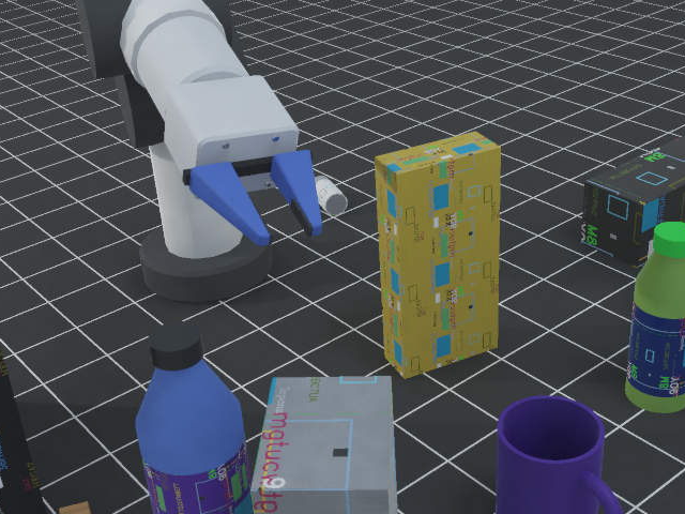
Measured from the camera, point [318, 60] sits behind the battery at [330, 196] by 45.4 cm.
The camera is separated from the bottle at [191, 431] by 56.8 cm.
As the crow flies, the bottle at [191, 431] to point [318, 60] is 103.3 cm.
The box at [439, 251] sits 78.1 cm from the camera.
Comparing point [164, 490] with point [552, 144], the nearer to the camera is point [164, 490].
